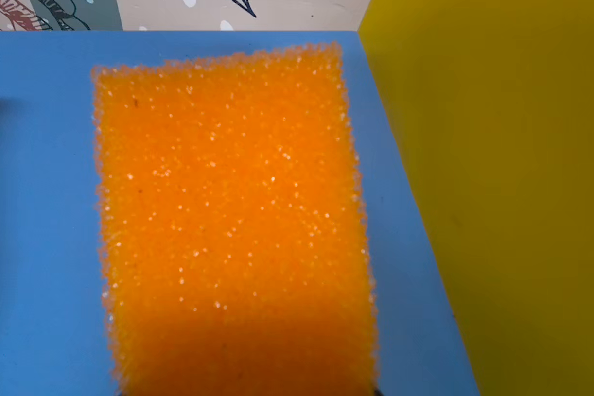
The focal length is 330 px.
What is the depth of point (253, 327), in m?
0.078
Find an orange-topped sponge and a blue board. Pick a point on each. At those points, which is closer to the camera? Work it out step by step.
Orange-topped sponge: at (237, 298), depth ≈ 7.9 cm
Blue board: at (23, 393), depth ≈ 10.9 cm
Comparison: 7.9 < 10.9
Answer: orange-topped sponge
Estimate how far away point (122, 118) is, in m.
0.086
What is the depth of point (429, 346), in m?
0.129
